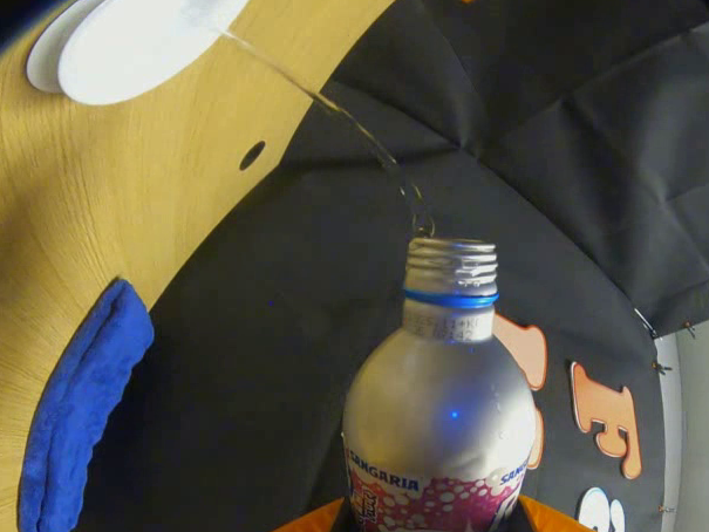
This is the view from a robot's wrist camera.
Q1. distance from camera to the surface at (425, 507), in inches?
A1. 3.1 inches

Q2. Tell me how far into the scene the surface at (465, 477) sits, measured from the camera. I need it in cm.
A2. 7.6 centimeters

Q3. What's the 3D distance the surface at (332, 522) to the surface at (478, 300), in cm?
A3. 9.8 centimeters

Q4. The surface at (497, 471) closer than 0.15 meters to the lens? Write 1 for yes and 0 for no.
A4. 1

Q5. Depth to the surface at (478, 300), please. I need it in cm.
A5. 9.0 centimeters

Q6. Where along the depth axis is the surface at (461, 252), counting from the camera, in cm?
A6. 9.1 centimeters

